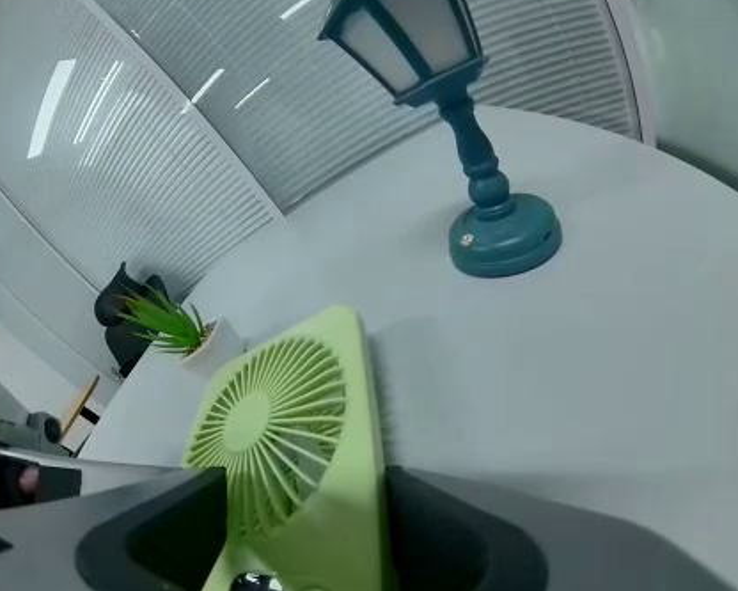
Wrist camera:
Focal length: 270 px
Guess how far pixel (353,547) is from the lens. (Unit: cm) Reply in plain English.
Judging by eye, pixel (353,547) is 6 cm from the camera.
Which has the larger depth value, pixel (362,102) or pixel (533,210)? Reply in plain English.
Of the pair pixel (362,102) and pixel (533,210), the one farther out is pixel (362,102).
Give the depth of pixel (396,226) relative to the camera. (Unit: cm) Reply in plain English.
The depth of pixel (396,226) is 29 cm.
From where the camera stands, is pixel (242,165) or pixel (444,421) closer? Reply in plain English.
Comparing how far pixel (242,165) and pixel (444,421) are from the camera, the nearer is pixel (444,421).
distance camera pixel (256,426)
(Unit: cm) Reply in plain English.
Pixel (256,426) has a depth from the camera of 10 cm.
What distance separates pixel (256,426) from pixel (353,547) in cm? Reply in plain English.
The straight-line distance between pixel (256,426) and pixel (353,547) is 7 cm.
